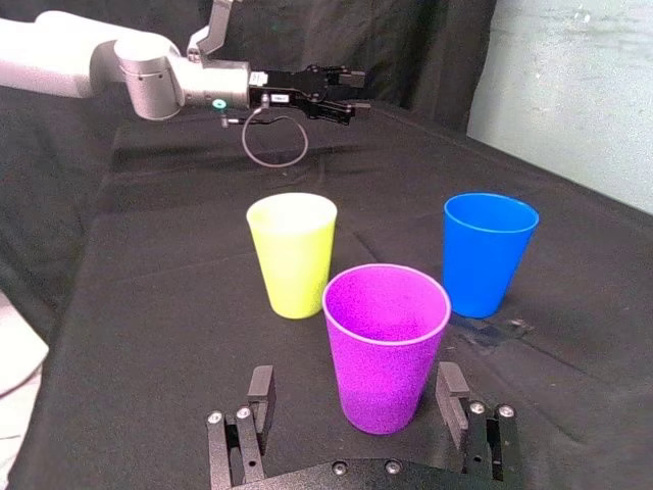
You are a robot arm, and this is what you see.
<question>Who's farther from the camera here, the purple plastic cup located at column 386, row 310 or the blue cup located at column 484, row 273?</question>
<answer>That would be the blue cup.</answer>
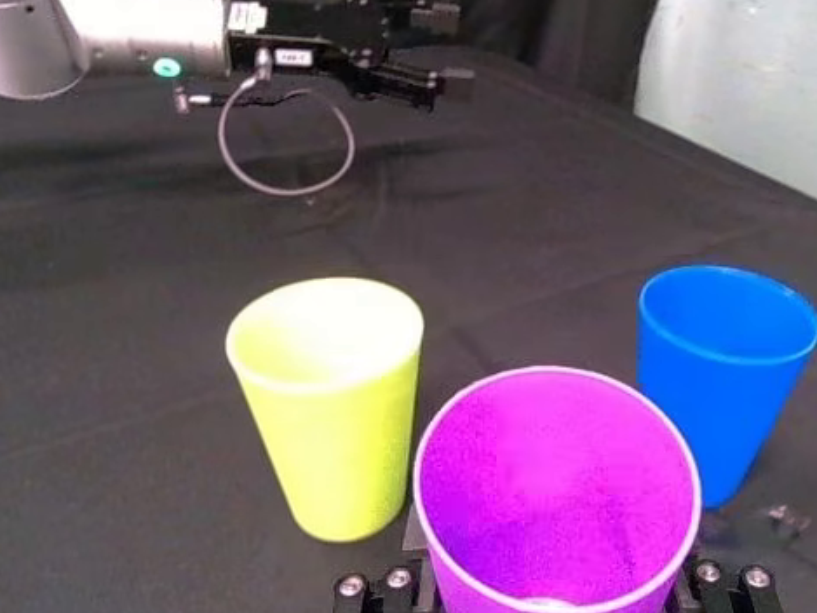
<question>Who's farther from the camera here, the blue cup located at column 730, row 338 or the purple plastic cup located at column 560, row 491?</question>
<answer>That would be the blue cup.</answer>
